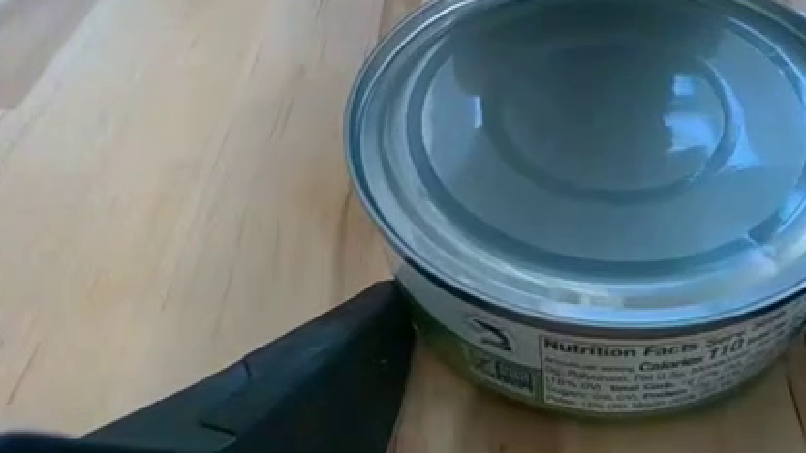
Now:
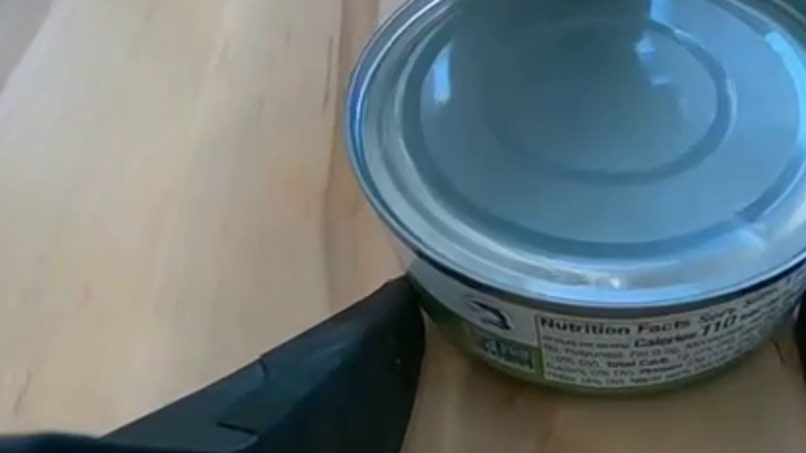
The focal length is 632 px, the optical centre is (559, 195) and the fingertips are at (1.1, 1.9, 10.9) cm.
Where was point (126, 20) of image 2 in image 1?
[169, 15]
